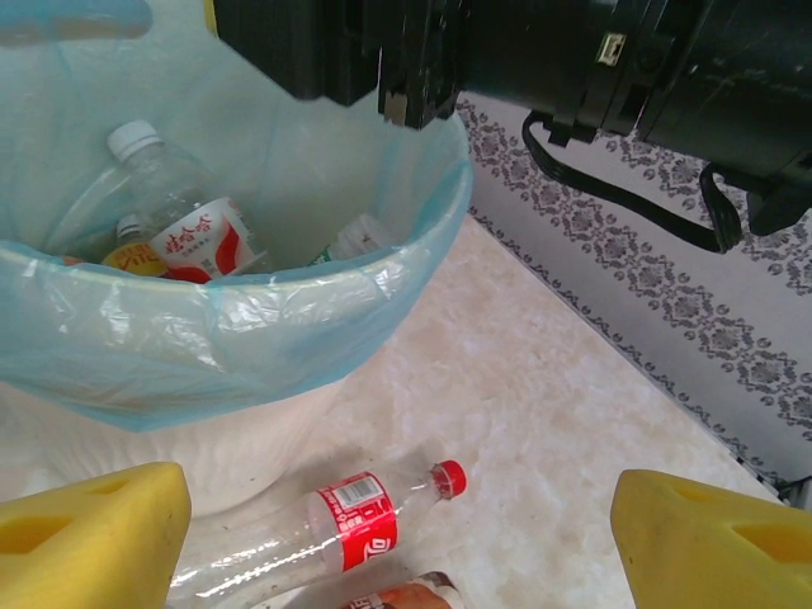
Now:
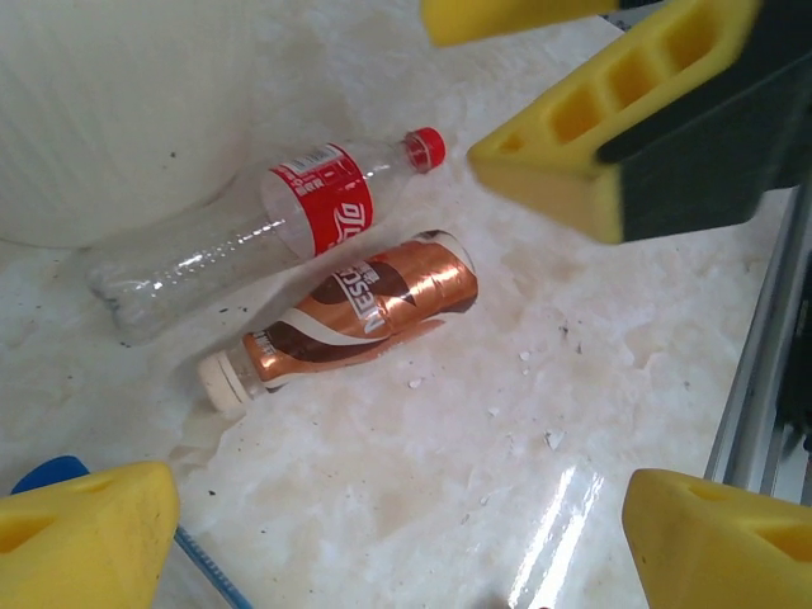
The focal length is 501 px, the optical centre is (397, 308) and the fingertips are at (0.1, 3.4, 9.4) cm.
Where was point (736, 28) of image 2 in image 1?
out of view
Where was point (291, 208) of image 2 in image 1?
[331, 536]
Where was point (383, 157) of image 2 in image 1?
[415, 481]
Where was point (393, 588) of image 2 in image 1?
out of view
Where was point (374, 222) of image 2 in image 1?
[396, 546]
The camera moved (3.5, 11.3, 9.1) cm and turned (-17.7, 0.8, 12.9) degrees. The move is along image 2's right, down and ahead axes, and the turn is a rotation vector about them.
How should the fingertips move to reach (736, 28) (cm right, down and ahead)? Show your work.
In image 1: out of view, so can't triangulate
Estimated depth ≈ 8.2 cm
Right of the camera = (x − centre x) × depth ÷ focal length = (736 − 397) × 8.2 ÷ 501 = 5.5 cm
Down from the camera = (y − centre y) × depth ÷ focal length = (28 − 308) × 8.2 ÷ 501 = -4.6 cm
From the fingertips = (right, down, depth) − fingertips = (5.5, -4.6, 8.2) − (0.1, 3.4, 9.4) = (5.4, -8.0, -1.2) cm
Is that point where the fingertips would close? no
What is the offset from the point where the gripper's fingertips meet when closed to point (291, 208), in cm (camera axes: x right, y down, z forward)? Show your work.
In image 1: (331, 536)
Lens distortion: small
Corrected for the turn = (331, 536) rotated by (17.7, -0.8, -12.9) degrees = (362, 377)
Shift in y = 377 − 208 = 169 px
Pixels from centre = 377 − 308 = 69 px
Depth = (focal length × move down − pixels from centre × move ahead) ÷ shift = (501 × 11.3 − 69 × 9.1) ÷ 169 = (5661.3 − 627.9) ÷ 169 = 5033.4 ÷ 169 = 29.8 cm
Right of the camera = (x − centre x) × depth ÷ focal length = (291 − 397) × 29.8 ÷ 501 = -6.3 cm
Down from the camera = (y − centre y) × depth ÷ focal length = (208 − 308) × 29.8 ÷ 501 = -5.9 cm
From the fingertips = (right, down, depth) − fingertips = (-6.3, -5.9, 29.8) − (0.1, 3.4, 9.4) = (-6.4, -9.3, 20.4) cm
Is that point where the fingertips would close? no
